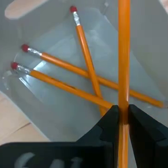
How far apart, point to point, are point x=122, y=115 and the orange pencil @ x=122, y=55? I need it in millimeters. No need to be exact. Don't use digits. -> Thirty-nine millimetres
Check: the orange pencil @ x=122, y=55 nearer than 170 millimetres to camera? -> Yes
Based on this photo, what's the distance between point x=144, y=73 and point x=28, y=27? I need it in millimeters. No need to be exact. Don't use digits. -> One hundred forty-three millimetres
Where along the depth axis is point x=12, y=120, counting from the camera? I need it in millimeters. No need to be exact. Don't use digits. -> One hundred seventy-six millimetres
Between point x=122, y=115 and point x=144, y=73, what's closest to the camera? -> Point x=122, y=115
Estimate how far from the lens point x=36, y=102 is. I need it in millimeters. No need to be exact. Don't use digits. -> One hundred seventy-six millimetres
